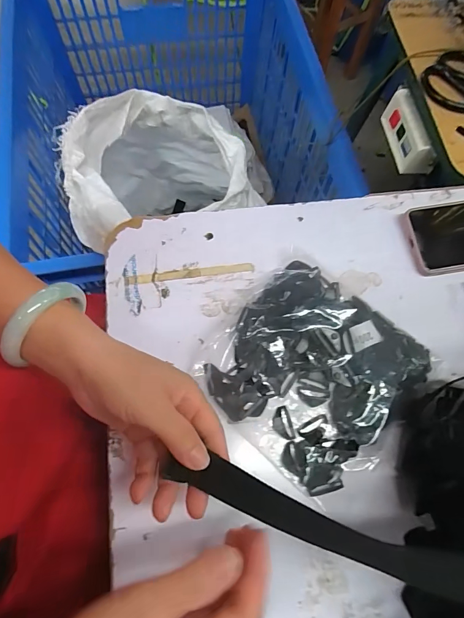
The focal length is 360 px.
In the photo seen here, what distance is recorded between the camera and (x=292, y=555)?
0.955ft

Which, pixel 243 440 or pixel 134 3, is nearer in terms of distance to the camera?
pixel 243 440

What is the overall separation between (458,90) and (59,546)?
0.70 meters

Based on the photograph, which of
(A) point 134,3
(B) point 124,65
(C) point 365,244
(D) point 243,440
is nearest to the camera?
(D) point 243,440

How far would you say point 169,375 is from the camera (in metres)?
0.26

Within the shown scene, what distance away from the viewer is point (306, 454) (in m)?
0.31

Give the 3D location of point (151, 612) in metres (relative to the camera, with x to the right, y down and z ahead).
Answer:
(-0.044, 0.165, 0.194)

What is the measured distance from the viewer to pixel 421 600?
27.4 centimetres

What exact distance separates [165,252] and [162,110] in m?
0.36

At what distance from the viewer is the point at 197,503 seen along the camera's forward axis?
24.6cm

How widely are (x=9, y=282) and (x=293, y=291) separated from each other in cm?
24.8

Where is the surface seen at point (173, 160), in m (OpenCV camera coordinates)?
(-0.120, -0.307, 0.738)

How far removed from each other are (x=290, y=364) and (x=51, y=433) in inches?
8.66

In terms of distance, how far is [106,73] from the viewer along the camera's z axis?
1019mm

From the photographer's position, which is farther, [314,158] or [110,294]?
[314,158]

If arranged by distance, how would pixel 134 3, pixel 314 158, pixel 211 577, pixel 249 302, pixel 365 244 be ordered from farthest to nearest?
1. pixel 134 3
2. pixel 314 158
3. pixel 365 244
4. pixel 249 302
5. pixel 211 577

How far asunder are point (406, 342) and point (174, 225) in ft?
0.87

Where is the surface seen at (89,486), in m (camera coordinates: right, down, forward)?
(-0.143, 0.179, 0.360)

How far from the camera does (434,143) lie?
45.8 centimetres

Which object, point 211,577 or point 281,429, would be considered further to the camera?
point 281,429

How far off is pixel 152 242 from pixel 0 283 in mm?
155

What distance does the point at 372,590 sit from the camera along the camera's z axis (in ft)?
0.93

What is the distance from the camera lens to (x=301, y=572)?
0.29 meters
